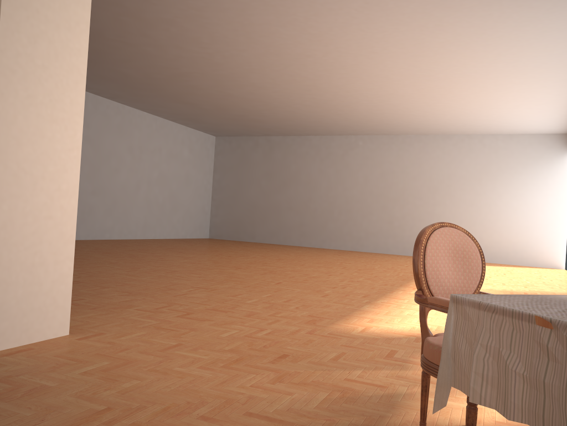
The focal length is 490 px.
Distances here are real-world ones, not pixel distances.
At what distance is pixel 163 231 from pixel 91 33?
344 inches

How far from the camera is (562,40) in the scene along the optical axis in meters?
7.71

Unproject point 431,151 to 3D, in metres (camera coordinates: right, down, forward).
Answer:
(4.82, -2.19, 16.02)

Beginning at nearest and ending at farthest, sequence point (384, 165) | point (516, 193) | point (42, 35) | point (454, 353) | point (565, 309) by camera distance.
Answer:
point (565, 309), point (454, 353), point (42, 35), point (516, 193), point (384, 165)

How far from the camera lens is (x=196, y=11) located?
7.56 meters

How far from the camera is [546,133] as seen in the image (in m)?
14.7

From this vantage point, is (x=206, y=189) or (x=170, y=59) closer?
(x=170, y=59)

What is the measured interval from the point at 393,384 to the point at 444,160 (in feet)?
46.3

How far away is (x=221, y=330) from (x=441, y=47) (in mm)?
6692

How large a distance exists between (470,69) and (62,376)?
908 centimetres

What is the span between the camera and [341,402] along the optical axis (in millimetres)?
2459

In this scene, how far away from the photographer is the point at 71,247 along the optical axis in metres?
3.38

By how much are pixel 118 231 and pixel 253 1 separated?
950cm

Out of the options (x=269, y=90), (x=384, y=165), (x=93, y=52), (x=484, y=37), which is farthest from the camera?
(x=384, y=165)

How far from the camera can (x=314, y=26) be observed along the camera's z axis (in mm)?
7839

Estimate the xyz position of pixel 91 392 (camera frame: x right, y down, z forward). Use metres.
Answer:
(-0.93, 0.84, 2.36)

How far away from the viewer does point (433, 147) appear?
15996mm

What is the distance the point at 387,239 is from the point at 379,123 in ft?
13.2

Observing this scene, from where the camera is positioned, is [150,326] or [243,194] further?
[243,194]

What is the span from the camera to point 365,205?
55.3 ft

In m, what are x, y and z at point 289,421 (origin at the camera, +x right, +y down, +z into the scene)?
(0.03, 0.90, 2.18)

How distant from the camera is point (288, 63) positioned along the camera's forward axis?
974cm
